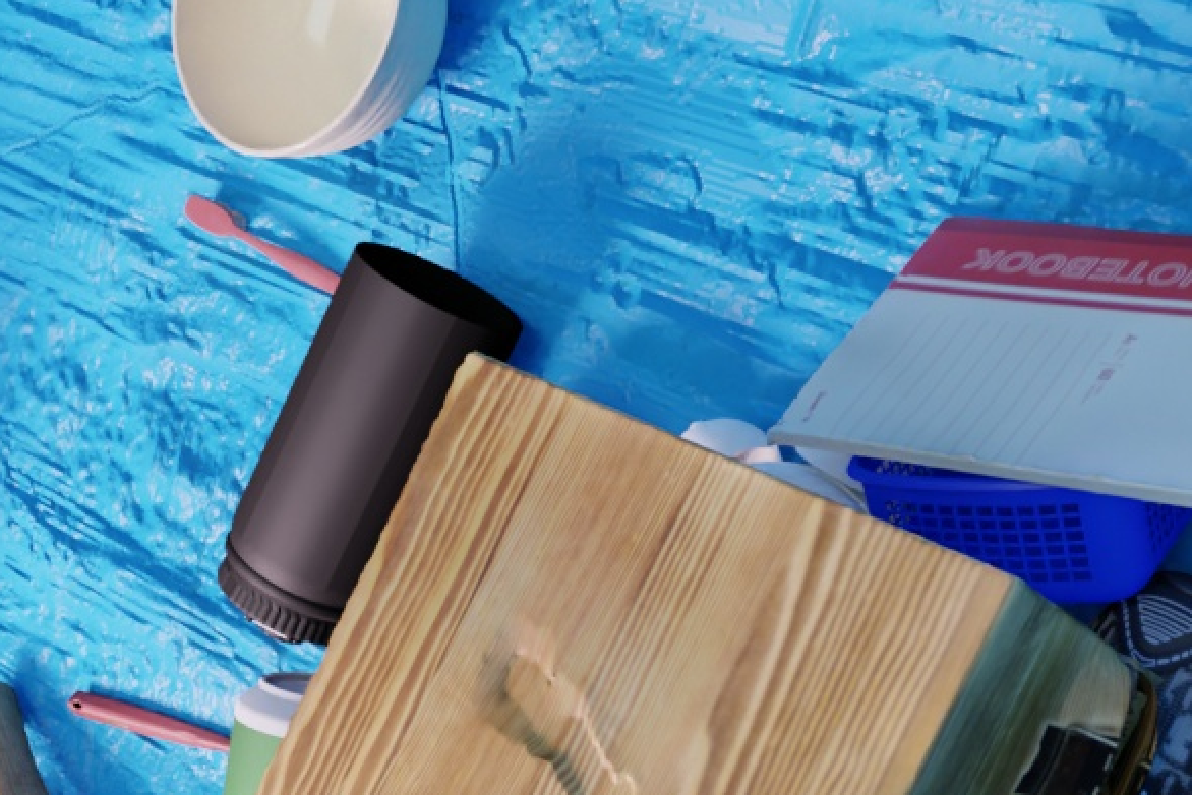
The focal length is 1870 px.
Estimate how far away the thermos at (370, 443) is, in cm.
89.7
